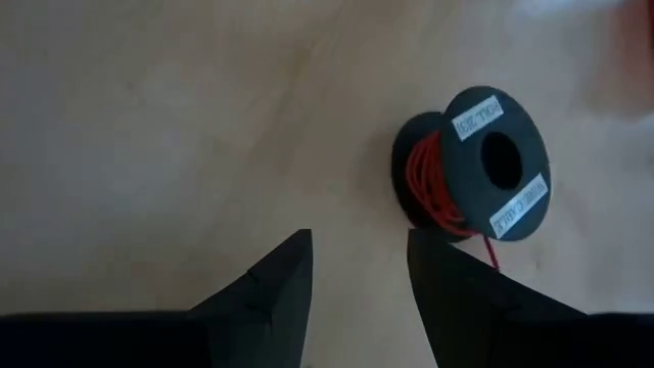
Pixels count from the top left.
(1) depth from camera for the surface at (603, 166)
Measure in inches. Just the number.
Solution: 9.6
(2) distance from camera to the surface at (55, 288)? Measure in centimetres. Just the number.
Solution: 9.3
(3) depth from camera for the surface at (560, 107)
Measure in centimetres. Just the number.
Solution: 23.1
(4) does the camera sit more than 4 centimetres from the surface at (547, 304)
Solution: yes
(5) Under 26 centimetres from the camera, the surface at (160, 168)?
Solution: yes
